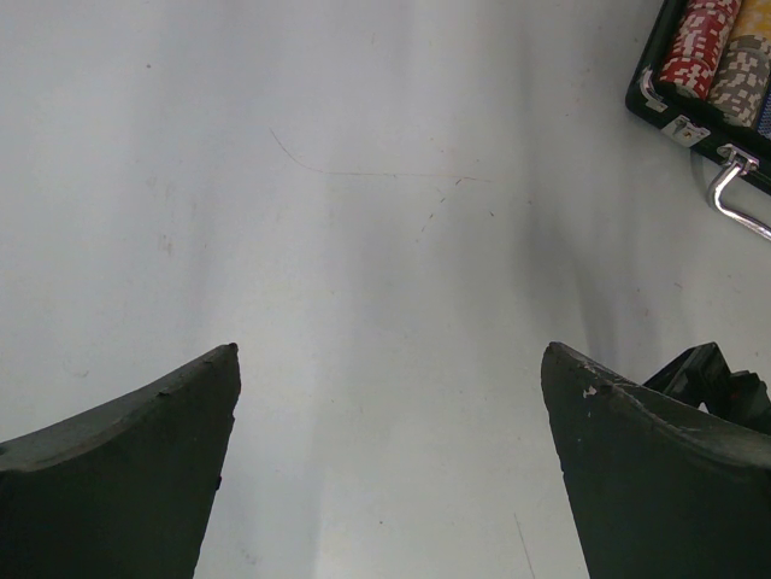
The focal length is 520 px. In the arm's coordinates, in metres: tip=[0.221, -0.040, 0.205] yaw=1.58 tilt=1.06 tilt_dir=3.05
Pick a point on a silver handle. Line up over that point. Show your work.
Silver handle: pixel (740, 163)
Going straight down, the gripper lands at: (338, 374)
Gap right in the image ≈ 0.305 m
Gap up in the image ≈ 0.160 m
Image right, in the arm's axes = (cos(yaw), sin(yaw)) = (cos(1.58), sin(1.58)) = (-0.009, 1.000)
Image up, in the arm's axes = (-sin(yaw), cos(yaw)) = (-1.000, -0.009)
Move = gap right × image right + gap up × image up = 0.305 × (-0.009, 1.000) + 0.160 × (-1.000, -0.009) = (-0.163, 0.304) m
Goal = tip + move = (0.221, -0.040) + (-0.163, 0.304) = (0.058, 0.264) m
Distance to move = √((-0.163)² + 0.304²) = 0.345 m
Lined up already (within 0.02 m)? 0.345 ≥ 0.02, so no
